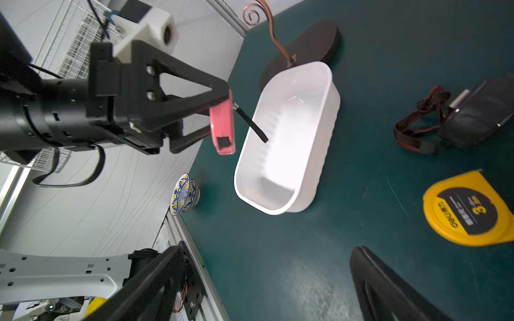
required lateral move for the yellow tape measure at x=468, y=214 ... Right.
distance from fingertips to the white storage box at x=279, y=167 ... 0.281 meters.
the yellow tape measure at x=468, y=214 ahead of fingertips along the tool axis ... 0.063 meters.
